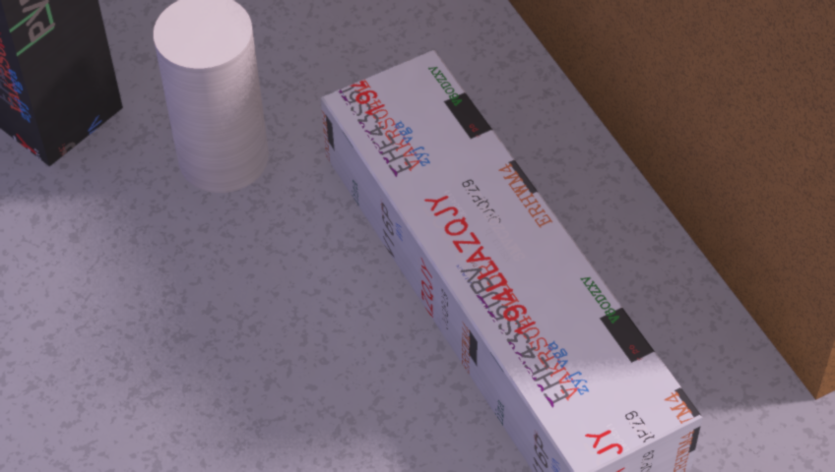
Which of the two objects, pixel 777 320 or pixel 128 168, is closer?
pixel 777 320

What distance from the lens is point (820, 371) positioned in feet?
2.039

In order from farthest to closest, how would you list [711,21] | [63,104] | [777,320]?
[63,104] > [777,320] > [711,21]

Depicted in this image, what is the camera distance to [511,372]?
0.600 metres

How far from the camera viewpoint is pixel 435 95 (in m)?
0.668

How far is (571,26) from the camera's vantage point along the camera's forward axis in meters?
0.695

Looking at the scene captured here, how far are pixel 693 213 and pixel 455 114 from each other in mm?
92

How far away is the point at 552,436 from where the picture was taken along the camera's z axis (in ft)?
1.925

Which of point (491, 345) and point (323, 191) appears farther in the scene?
point (323, 191)

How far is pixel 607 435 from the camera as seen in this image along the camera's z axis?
1.924 ft

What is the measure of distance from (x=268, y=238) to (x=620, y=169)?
134mm

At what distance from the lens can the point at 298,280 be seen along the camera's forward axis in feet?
2.185

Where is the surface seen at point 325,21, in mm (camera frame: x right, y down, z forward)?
(-37, -86, 738)

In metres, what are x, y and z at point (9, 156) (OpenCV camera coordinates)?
(-0.154, -0.030, 0.701)

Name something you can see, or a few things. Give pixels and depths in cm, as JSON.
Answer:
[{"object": "cylinder", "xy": [213, 92], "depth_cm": 64.3}]

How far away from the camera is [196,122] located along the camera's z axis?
656 mm

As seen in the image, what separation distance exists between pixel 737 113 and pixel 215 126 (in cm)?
18.5

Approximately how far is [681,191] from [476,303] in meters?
0.098
